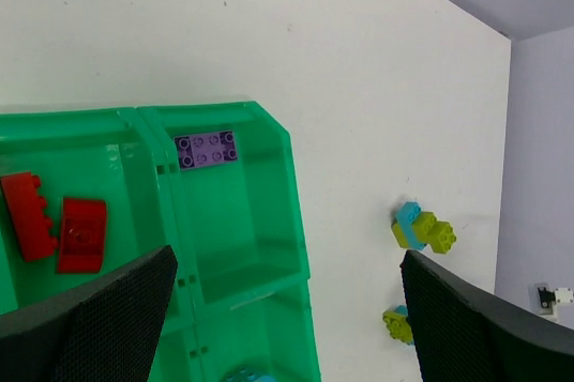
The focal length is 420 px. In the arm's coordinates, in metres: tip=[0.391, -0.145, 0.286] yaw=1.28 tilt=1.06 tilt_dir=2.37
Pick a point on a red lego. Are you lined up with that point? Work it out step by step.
Red lego: at (82, 229)
Going straight down, the gripper lands at: (108, 225)
Offset right in the picture ≈ -0.020 m
Offset up in the picture ≈ -0.003 m
Picture right, in the arm's axes = (cos(yaw), sin(yaw)) = (cos(1.28), sin(1.28)) = (0.287, 0.958)
Picture up, in the arm's axes = (-sin(yaw), cos(yaw)) = (-0.958, 0.287)
Move = offset right · picture right + offset up · picture up = -0.020 · (0.287, 0.958) + (-0.003) · (-0.958, 0.287) = (-0.003, -0.020) m
Target = tip + move = (0.391, -0.145) + (-0.003, -0.020) = (0.388, -0.165) m
Distance to move = √((-0.003)² + (-0.020)²) = 0.02022 m
Lined up (within 0.02 m)? 0.02022 ≥ 0.02, so no
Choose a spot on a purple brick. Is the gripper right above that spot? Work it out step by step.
Purple brick: at (206, 149)
Going straight down, the gripper lands at: (108, 225)
Offset right in the picture ≈ 0.087 m
Offset up in the picture ≈ 0.071 m
Picture right, in the arm's axes = (cos(yaw), sin(yaw)) = (cos(1.28), sin(1.28)) = (0.287, 0.958)
Picture up, in the arm's axes = (-sin(yaw), cos(yaw)) = (-0.958, 0.287)
Move = offset right · picture right + offset up · picture up = 0.087 · (0.287, 0.958) + 0.071 · (-0.958, 0.287) = (-0.043, 0.104) m
Target = tip + move = (0.391, -0.145) + (-0.043, 0.104) = (0.348, -0.041) m
Distance to move = √((-0.043)² + 0.104²) = 0.113 m
Lined up (within 0.02 m)? 0.113 ≥ 0.02, so no
